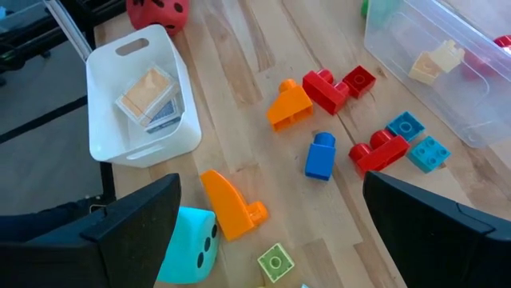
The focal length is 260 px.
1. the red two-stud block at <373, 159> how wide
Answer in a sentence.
The span of the red two-stud block at <373, 159> from edge to edge is 39 mm.
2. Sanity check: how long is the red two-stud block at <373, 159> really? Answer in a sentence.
The object referred to as the red two-stud block at <373, 159> is roughly 65 mm long.
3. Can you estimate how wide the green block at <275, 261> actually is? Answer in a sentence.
The physical width of the green block at <275, 261> comes out to 33 mm.
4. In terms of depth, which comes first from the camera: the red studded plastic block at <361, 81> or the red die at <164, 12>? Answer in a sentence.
Between the red die at <164, 12> and the red studded plastic block at <361, 81>, the nearer to the camera turns out to be the red studded plastic block.
